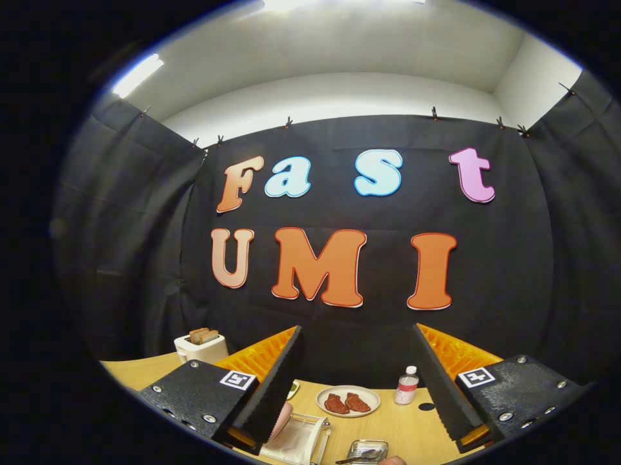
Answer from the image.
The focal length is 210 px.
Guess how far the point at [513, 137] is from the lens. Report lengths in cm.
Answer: 55.5 cm
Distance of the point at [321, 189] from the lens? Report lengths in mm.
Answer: 830 mm
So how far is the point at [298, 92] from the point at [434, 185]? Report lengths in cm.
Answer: 125.3 cm
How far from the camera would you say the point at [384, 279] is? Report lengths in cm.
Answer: 63.7 cm
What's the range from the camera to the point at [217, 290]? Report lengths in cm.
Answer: 91.8 cm
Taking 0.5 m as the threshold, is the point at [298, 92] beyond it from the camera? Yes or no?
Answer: Yes
